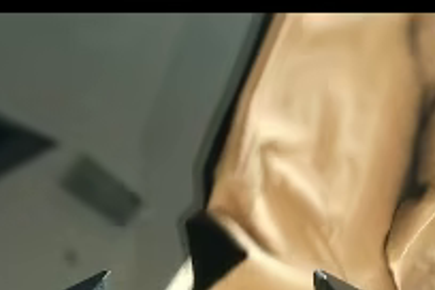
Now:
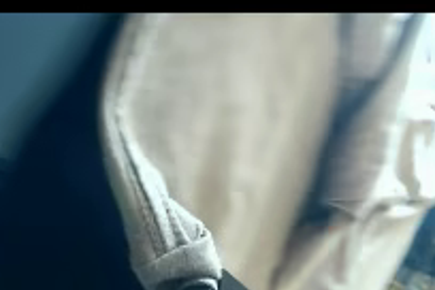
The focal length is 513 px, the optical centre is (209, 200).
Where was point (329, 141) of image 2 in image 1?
[421, 130]
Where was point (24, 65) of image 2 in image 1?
[205, 64]
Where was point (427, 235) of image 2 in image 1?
out of view
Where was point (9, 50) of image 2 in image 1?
[199, 56]
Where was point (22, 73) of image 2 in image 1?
[204, 69]
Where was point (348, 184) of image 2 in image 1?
out of view
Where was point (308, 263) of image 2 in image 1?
[410, 231]
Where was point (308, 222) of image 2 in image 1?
[409, 197]
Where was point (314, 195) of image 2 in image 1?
[412, 174]
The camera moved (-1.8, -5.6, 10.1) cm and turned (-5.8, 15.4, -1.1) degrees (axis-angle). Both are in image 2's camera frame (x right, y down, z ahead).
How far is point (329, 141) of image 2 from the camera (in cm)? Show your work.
Same point in image 1: (421, 130)
Lens distortion: small
Corrected for the turn = (421, 130) rotated by (5.8, -15.4, 1.1) degrees = (276, 85)
Disparity in y = 85 - 141 = -56 px
Pixels from centre = 85 - 200 = -115 px
Depth = (focal length * move down - pixels from centre * move ahead) / disparity = (513 * (-5.6) - (-115) * 10.1) / (-56) = (-2872.8 - (-1161.5)) / (-56) = -1711.3 / (-56) = 30.6 cm
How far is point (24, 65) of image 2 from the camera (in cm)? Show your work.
Same point in image 1: (205, 64)
Lens distortion: small
Corrected for the turn = (205, 64) rotated by (5.8, -15.4, 1.1) degrees = (64, -2)
Disparity in y = -2 - 65 = -67 px
Pixels from centre = -2 - 200 = -202 px
Depth = (focal length * move down - pixels from centre * move ahead) / disparity = (513 * (-5.6) - (-202) * 10.1) / (-67) = (-2872.8 - (-2040.2)) / (-67) = -832.6 / (-67) = 12.4 cm
